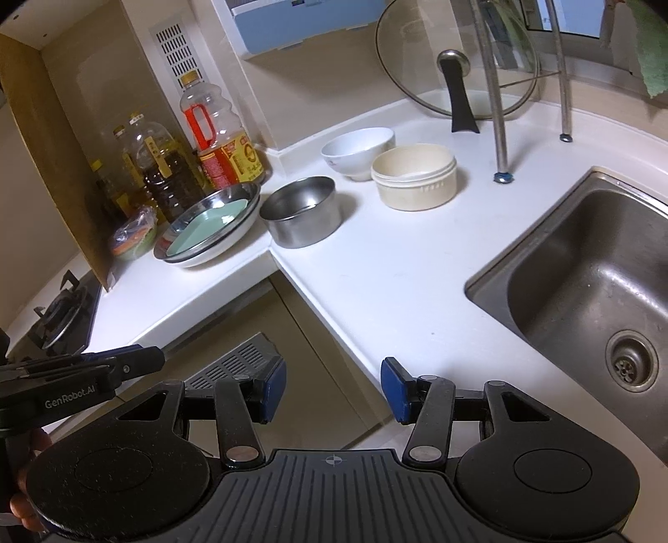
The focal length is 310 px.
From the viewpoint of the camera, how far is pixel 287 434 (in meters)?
0.740

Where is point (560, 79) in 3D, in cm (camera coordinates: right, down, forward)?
(41.4, -37.5, 35.1)

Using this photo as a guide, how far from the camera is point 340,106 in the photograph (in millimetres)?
597

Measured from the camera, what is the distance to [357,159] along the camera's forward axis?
44.5 cm

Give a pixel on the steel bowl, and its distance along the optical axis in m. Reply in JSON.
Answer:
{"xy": [302, 217], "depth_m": 0.384}

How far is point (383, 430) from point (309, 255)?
0.844 metres

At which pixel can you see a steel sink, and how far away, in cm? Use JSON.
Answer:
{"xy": [584, 271], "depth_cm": 42.6}

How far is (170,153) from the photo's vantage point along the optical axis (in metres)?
0.588

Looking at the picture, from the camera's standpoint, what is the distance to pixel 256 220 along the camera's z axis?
520 millimetres

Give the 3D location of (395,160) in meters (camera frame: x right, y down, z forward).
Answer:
(0.097, -0.192, 0.436)

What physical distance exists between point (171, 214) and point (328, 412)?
63.3 centimetres

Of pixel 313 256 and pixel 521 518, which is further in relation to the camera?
pixel 313 256

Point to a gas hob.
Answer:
(59, 313)

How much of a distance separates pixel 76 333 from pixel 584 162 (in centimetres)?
101.9

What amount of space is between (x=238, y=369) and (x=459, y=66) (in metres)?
0.703

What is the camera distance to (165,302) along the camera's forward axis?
0.440m

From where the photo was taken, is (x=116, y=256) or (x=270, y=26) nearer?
(x=270, y=26)

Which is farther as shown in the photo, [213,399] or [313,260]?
[313,260]

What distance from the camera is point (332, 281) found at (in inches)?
13.64

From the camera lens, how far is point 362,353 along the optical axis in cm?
26.7
